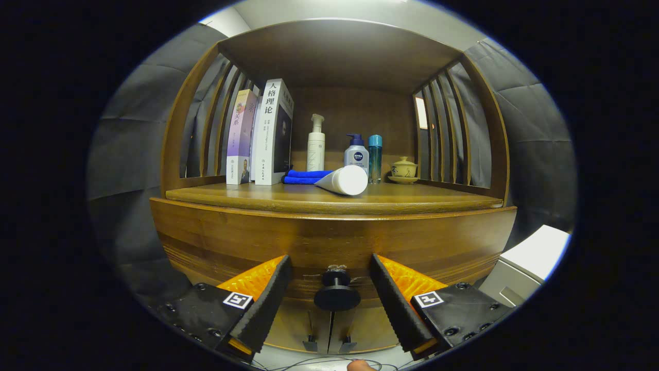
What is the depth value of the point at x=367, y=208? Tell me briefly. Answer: Close to 0.149m.
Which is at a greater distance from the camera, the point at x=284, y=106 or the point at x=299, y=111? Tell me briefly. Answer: The point at x=299, y=111 is farther.
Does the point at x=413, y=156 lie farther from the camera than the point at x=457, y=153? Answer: Yes
